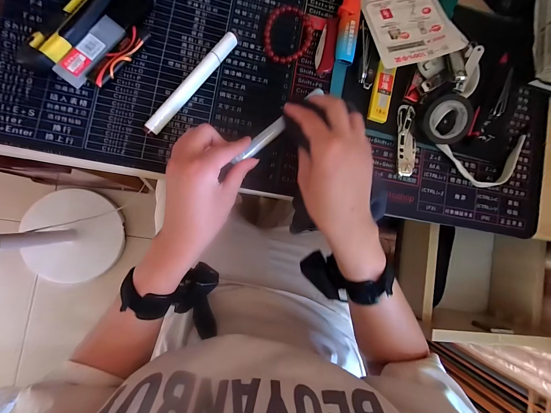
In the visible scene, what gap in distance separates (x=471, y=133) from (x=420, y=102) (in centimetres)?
8.3

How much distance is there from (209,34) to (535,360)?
74.9cm

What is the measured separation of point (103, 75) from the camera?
0.878ft

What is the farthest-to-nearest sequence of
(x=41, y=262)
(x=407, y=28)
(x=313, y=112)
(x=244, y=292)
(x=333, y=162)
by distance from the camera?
(x=41, y=262) → (x=244, y=292) → (x=407, y=28) → (x=313, y=112) → (x=333, y=162)

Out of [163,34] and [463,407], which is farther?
[163,34]

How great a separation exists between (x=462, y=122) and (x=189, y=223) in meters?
0.340

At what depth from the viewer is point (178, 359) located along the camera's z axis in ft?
0.876

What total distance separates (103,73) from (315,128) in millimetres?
228

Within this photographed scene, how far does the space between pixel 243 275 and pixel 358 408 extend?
0.285 metres

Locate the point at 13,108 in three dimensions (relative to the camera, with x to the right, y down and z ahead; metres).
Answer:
(-0.267, -0.100, 0.262)

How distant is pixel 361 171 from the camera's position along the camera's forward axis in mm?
258

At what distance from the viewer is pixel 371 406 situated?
0.776ft

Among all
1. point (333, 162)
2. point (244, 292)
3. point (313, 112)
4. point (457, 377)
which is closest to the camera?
point (333, 162)

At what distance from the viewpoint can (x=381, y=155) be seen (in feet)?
1.076

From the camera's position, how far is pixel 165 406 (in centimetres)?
21.8

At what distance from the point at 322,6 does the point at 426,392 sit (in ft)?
1.481

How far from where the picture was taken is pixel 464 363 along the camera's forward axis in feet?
2.207

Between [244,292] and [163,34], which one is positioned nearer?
[163,34]

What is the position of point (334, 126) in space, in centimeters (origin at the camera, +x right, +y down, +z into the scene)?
(5.8, -7.8, 25.1)

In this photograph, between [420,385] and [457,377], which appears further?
[457,377]

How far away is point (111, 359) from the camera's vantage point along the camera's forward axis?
0.278 meters

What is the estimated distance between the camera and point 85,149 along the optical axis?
27.4 cm

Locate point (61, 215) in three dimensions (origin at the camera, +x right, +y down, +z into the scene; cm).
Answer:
(-69.7, 2.9, 83.4)
